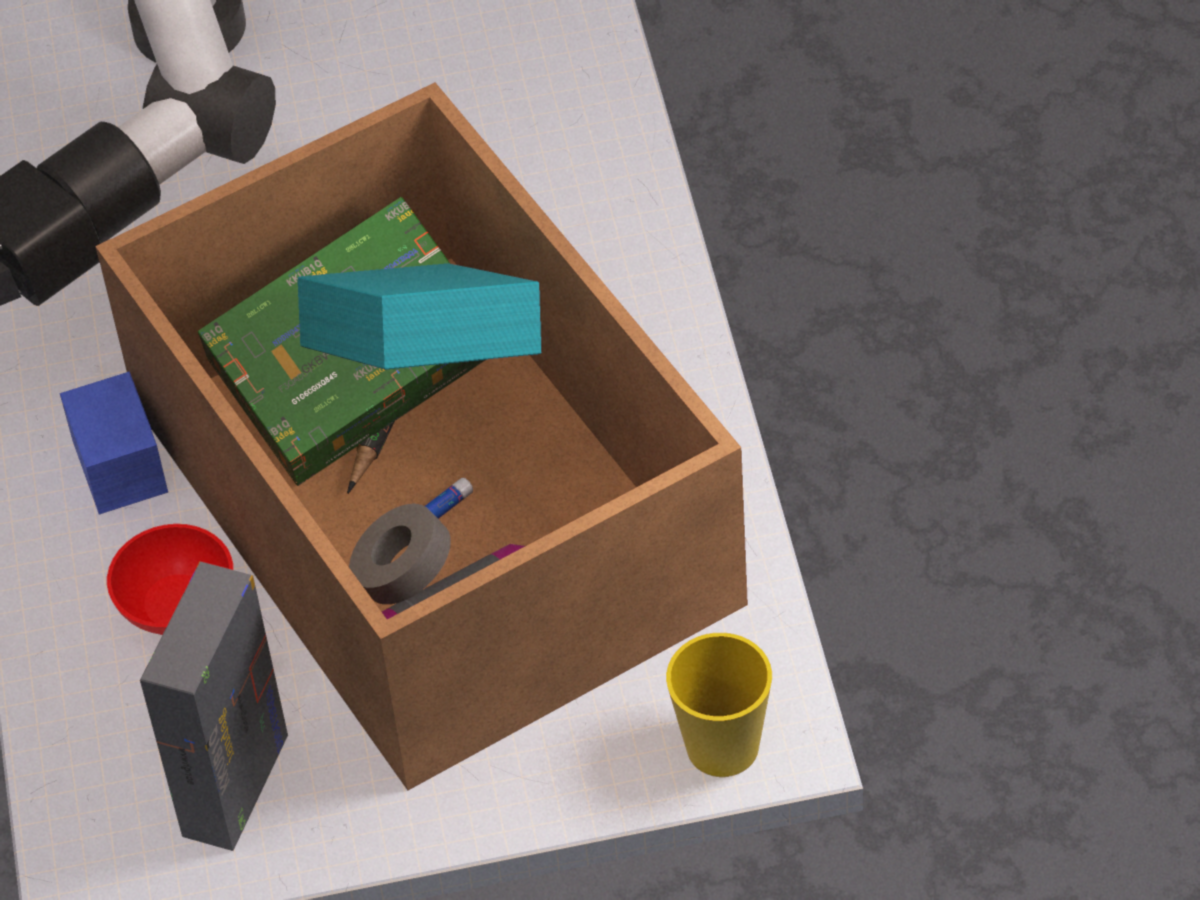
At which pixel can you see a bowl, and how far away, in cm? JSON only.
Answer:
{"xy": [160, 571], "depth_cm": 247.9}

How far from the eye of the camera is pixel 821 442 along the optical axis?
3.450 meters

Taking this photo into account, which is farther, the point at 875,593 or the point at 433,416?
the point at 875,593

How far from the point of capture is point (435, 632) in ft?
7.426

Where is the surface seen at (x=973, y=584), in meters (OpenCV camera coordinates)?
(0.337, 0.121, 3.342)

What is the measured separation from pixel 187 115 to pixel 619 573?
0.496 metres

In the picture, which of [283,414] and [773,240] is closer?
[283,414]

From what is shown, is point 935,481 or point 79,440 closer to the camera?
point 79,440

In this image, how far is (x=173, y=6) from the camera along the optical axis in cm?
255.2

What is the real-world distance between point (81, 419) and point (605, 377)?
358mm

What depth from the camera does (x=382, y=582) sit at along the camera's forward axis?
237.7 centimetres

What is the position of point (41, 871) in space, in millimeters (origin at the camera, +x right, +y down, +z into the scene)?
(-354, 267, 2348)

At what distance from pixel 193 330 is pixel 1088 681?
1059 mm

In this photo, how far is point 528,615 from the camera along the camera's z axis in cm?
230.8

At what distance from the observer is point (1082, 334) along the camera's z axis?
138.29 inches

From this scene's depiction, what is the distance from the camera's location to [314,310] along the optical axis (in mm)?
2403

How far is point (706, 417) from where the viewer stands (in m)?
2.326

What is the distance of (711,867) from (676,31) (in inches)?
39.17
